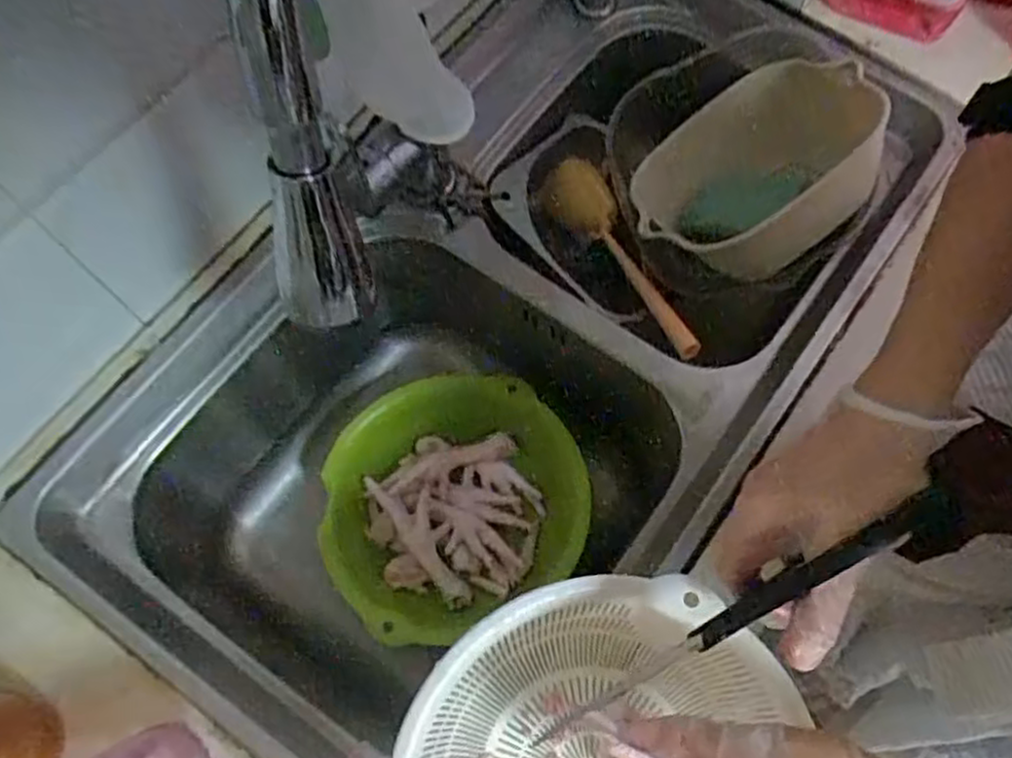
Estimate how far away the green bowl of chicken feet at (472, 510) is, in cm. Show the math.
Edges: (448, 374), (448, 647)
True size ≈ 25.6 cm
Apparent size = 647 − 374 = 273 px
Focal length ≈ 750 px
Depth = focal length × true size / apparent size = 750 × 25.6 / 273 = 70.3 cm
